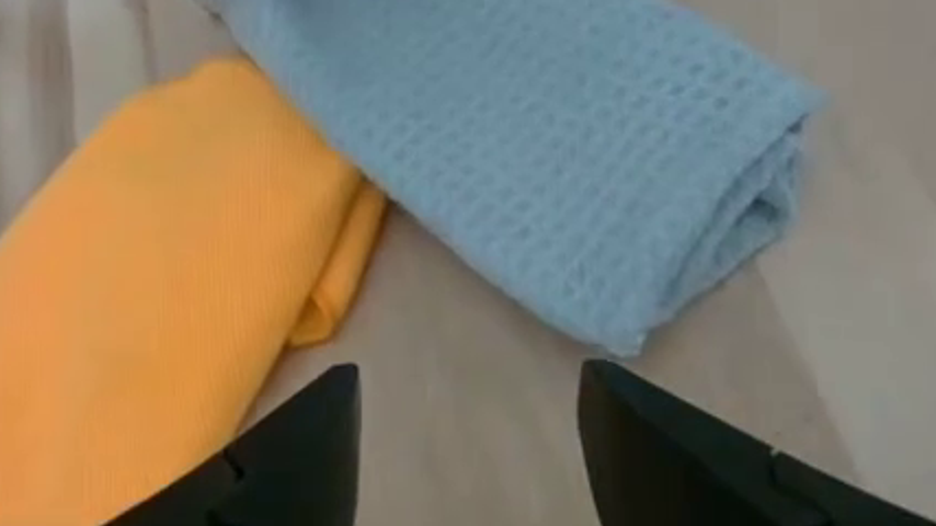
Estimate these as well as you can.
Measured at the fingertips, my distance to the pale grey waffle-textured towel at 555,112 is 5.2 in.
